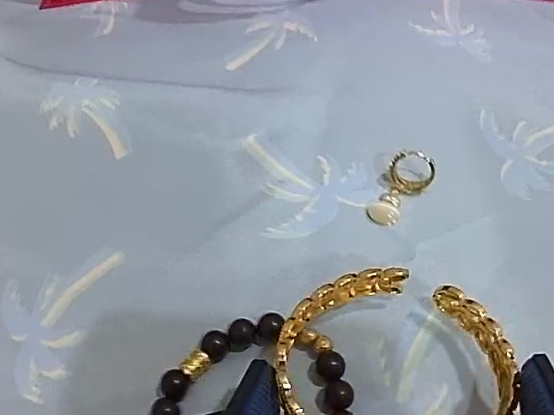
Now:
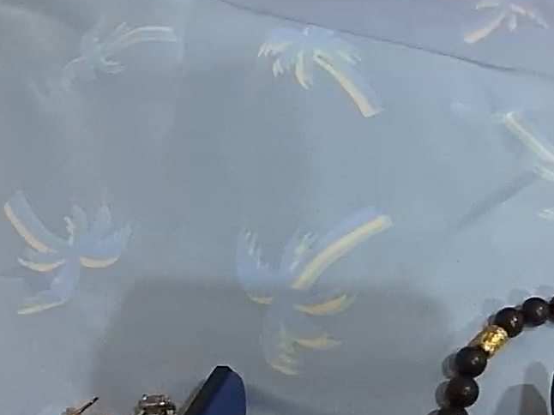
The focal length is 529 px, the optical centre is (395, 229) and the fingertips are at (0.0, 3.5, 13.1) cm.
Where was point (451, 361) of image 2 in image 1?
[162, 383]
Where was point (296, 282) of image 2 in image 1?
[44, 320]
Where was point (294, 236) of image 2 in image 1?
[46, 279]
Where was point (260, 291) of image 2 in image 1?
[18, 330]
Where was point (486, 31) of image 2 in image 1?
[250, 55]
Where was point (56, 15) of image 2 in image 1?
out of view
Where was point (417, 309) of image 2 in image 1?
[136, 338]
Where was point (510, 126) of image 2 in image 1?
[250, 149]
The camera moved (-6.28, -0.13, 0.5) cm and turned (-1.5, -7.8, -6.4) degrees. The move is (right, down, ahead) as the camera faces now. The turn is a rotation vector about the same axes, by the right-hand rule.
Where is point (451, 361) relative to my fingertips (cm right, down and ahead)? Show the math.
Match in image 1: (162, 383)
Lens distortion: too large to triangulate
Depth by eye ≈ 13.1 cm
Right of the camera = (x - centre x) × depth / focal length = (451 - 395) × 13.1 / 529 = 1.4 cm
Down from the camera = (y - centre y) × depth / focal length = (361 - 229) × 13.1 / 529 = 3.3 cm
From the fingertips = (right, down, depth) - fingertips = (1.4, 3.3, 13.1) - (0.0, 3.5, 13.1) = (1.4, -0.2, 0.0) cm
Between the fingers? yes
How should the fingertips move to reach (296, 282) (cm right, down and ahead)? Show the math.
Match in image 1: (44, 320)
Lens distortion: too large to triangulate
Depth by eye ≈ 14.1 cm
Right of the camera = (x - centre x) × depth / focal length = (296 - 395) × 14.1 / 529 = -2.6 cm
Down from the camera = (y - centre y) × depth / focal length = (282 - 229) × 14.1 / 529 = 1.4 cm
From the fingertips = (right, down, depth) - fingertips = (-2.6, 1.4, 14.1) - (0.0, 3.5, 13.1) = (-2.6, -2.1, 1.0) cm
Between the fingers? no
